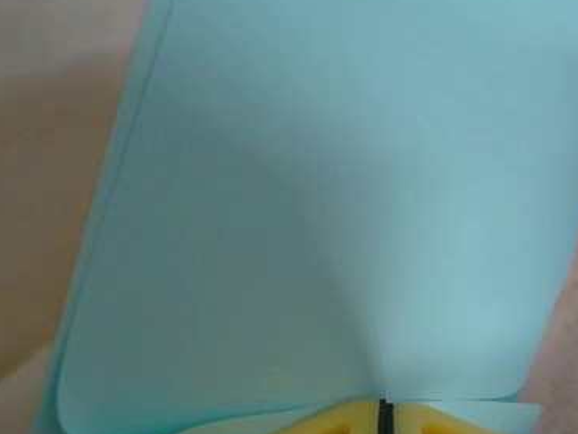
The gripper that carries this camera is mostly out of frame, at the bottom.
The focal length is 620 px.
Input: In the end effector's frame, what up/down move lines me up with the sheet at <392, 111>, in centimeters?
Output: You'd move 4.8 cm up.
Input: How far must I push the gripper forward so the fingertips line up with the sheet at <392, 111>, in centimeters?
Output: Still 1.0 cm.
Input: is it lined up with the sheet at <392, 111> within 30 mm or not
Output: no
